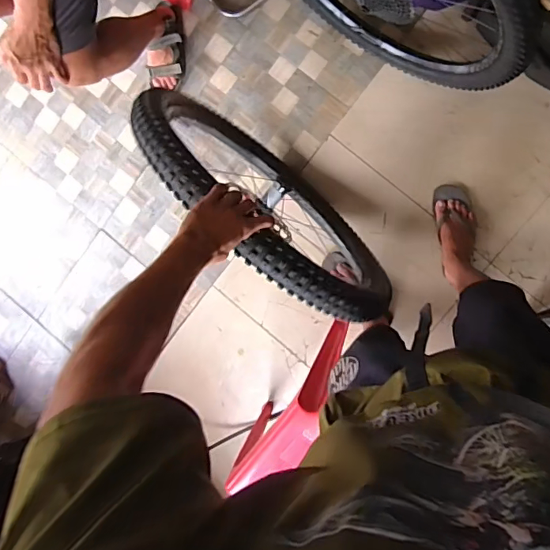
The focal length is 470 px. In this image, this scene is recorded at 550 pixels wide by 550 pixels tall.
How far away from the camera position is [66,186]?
157.9 centimetres

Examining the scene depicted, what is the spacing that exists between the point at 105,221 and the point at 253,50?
2.397ft

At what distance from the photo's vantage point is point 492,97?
1.156 meters

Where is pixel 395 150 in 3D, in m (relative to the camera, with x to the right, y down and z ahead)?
(0.354, -0.372, 1.282)

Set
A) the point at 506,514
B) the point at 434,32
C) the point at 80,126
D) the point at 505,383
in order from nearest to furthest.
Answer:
the point at 506,514 < the point at 505,383 < the point at 434,32 < the point at 80,126

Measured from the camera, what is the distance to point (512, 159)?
1.213 meters

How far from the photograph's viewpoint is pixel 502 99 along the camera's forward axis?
1157 mm

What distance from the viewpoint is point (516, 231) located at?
126.5 centimetres

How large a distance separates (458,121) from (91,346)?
1.103m

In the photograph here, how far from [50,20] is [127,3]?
605 mm

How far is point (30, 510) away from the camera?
33.0cm

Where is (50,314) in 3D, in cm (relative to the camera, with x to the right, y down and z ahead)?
(-72.2, 9.7, 168.6)

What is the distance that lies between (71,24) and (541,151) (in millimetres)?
1214

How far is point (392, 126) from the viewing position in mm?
1269

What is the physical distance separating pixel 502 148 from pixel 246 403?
1100 millimetres

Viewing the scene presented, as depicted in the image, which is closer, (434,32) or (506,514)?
(506,514)

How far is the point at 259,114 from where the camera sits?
136.2 centimetres

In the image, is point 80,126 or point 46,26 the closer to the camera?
point 46,26

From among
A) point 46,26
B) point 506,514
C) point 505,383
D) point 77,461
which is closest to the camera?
point 506,514

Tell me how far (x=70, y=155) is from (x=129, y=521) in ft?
4.869

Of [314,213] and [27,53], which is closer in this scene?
[27,53]

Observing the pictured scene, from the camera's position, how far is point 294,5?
4.122ft

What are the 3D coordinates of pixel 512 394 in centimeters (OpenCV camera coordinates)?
(24.8, 11.6, 49.0)
